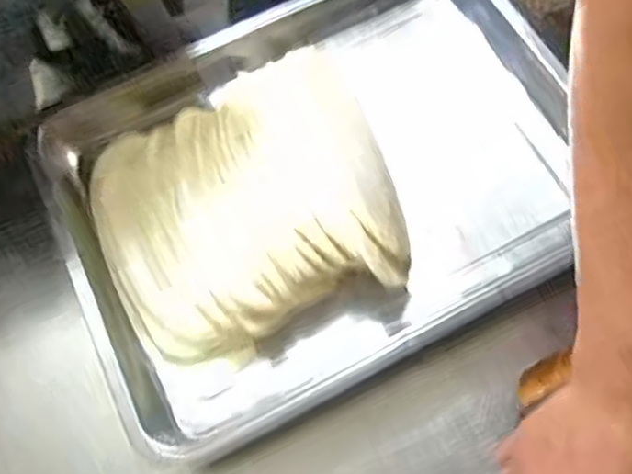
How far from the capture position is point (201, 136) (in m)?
0.572

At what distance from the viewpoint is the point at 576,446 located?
1.210ft

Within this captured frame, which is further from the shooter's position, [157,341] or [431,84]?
[431,84]

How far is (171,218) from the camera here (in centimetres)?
55.5

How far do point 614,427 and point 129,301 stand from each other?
1.184 feet

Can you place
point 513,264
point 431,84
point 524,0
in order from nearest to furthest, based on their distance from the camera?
point 513,264, point 431,84, point 524,0

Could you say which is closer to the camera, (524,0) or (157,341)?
(157,341)

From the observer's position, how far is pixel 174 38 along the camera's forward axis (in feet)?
3.111

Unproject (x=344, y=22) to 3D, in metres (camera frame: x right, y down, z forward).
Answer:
(0.027, -0.206, 0.653)

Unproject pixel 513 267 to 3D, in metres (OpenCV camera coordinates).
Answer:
(0.156, 0.024, 0.531)

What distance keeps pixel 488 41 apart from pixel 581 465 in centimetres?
42.0

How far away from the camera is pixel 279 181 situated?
0.559 metres

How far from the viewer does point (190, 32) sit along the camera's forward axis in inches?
37.74

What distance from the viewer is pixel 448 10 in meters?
0.651

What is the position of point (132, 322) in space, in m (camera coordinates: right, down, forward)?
(-0.142, 0.067, 0.538)

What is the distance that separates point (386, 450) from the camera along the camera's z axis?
1.683 ft

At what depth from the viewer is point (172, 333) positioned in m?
0.542

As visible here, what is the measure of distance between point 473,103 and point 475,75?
30 millimetres

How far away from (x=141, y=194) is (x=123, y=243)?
0.045m

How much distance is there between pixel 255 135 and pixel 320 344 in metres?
0.181

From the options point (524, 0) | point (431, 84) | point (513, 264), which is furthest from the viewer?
point (524, 0)

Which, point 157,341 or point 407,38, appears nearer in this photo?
point 157,341

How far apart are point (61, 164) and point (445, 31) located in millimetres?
375
